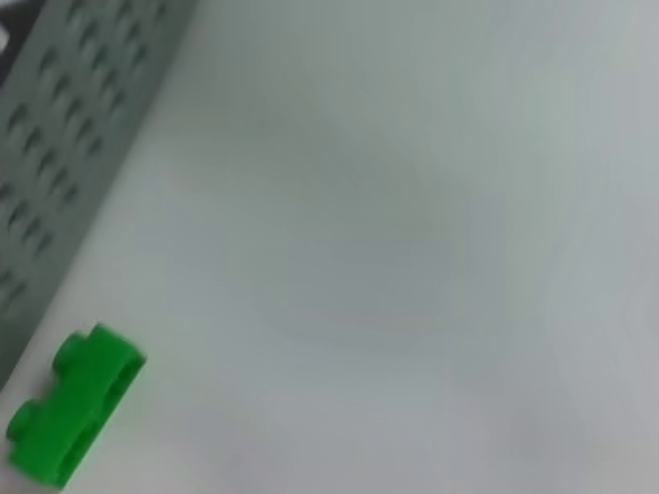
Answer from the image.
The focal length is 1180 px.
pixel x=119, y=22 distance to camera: 0.204 metres
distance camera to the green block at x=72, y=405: 0.231 metres
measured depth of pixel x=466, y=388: 0.247 metres
